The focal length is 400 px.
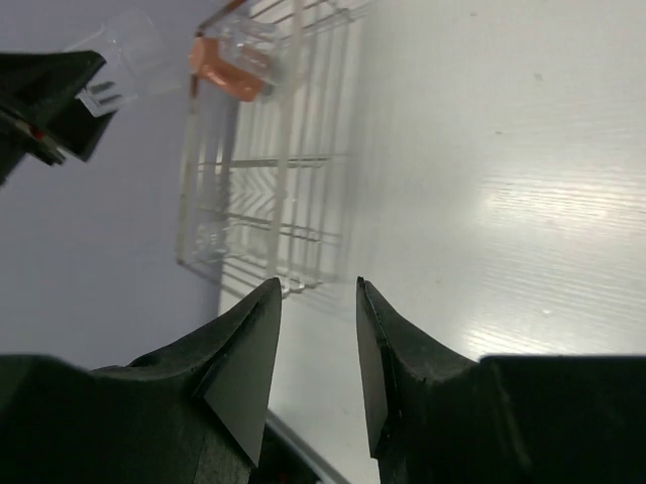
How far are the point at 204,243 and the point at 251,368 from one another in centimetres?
73.2

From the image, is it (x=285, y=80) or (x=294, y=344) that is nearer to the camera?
(x=294, y=344)

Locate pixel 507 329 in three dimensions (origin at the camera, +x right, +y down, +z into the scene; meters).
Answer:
(0.158, 0.080, 0.352)

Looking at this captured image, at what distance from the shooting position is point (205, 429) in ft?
0.220

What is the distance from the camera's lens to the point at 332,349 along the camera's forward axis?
0.531 meters

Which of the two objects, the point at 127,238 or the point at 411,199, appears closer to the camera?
the point at 411,199

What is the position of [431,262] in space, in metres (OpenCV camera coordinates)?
(0.106, 0.024, 0.416)

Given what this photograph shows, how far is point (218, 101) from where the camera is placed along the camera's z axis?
779mm

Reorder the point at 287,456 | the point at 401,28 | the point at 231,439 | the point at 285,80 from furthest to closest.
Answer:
1. the point at 285,80
2. the point at 287,456
3. the point at 401,28
4. the point at 231,439

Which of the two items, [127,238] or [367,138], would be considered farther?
[127,238]

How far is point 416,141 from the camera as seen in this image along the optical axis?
0.437 metres

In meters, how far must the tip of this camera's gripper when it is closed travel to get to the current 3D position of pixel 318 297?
0.415

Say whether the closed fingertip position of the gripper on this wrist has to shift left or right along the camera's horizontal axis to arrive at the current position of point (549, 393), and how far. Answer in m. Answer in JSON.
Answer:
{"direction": "right", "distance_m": 0.023}

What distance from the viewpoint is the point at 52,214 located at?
632 millimetres

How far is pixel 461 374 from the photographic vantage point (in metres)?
0.039

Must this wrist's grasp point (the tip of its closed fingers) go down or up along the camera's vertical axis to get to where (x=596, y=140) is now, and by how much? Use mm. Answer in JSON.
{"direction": "up", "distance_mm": 96}

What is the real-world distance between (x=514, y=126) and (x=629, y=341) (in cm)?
19.6

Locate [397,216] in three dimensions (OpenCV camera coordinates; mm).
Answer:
(76, -27, 454)

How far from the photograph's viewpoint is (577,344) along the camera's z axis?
30.8 centimetres

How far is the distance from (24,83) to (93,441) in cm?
39.3

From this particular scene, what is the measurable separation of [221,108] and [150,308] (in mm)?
412

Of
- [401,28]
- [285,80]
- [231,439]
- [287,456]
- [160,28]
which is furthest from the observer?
[160,28]

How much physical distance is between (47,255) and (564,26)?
0.751 metres

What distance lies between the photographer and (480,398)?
0.113ft

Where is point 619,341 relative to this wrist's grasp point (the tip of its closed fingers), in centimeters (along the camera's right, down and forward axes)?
(21.8, 5.6, 13.9)

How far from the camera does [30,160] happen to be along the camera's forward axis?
0.607m
